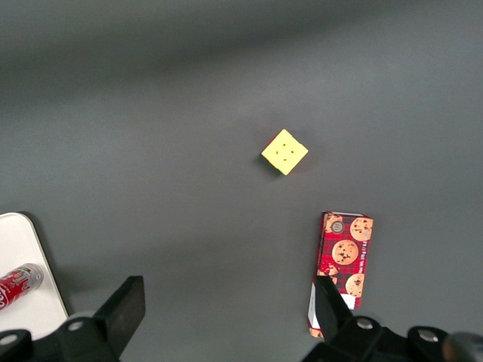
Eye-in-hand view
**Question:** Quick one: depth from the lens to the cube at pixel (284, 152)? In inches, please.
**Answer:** 19.0 in.

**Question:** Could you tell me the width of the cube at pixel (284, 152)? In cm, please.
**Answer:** 5.5 cm.

